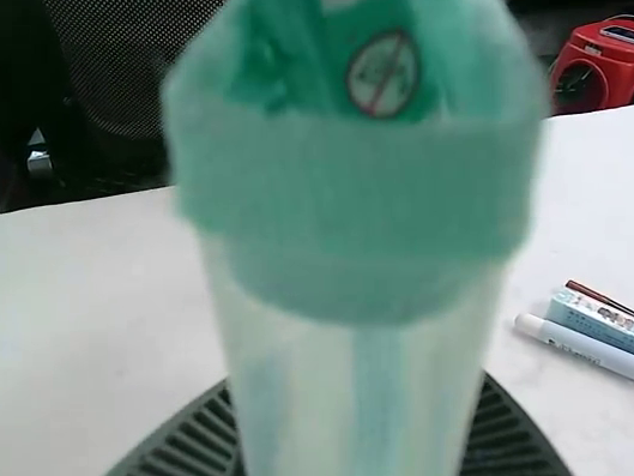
In camera coordinates, pixel (116, 281) has a depth of 34.0 centimetres.
Pixel (74, 254) is more remote from the camera than pixel (632, 414) by 12.0 centimetres.
As far as I can tell, pixel (542, 299) is 29.9 centimetres from the camera.
